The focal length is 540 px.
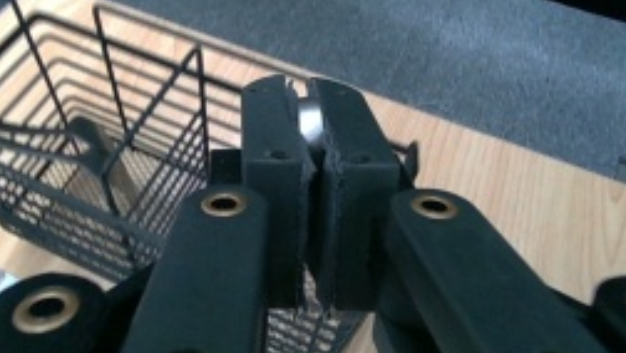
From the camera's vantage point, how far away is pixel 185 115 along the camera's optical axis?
15.16 inches

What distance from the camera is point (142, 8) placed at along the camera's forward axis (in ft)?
4.377

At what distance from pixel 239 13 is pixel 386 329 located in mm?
1359

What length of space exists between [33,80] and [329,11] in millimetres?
1094

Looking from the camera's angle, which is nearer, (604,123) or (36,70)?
(36,70)

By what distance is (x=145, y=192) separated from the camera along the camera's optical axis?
1.112 feet

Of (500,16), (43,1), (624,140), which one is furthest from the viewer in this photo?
(500,16)

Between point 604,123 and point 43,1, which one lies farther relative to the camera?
point 604,123

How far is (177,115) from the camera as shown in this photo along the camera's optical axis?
384 mm

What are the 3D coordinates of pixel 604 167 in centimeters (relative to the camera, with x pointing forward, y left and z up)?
(121.3, -62.1, 2.2)

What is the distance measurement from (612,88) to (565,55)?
131 mm

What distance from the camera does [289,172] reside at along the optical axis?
85 millimetres

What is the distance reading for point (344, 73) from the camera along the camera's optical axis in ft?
4.209

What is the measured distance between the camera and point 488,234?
0.238 ft

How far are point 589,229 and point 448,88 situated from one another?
0.956 meters

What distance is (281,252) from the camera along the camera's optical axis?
0.295 feet

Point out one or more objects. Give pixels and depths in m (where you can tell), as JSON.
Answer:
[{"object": "shiny metal utensil", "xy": [309, 118], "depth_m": 0.103}, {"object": "wire basket", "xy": [45, 142]}]

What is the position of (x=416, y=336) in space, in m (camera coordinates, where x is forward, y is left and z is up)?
(0.082, -0.015, -0.023)
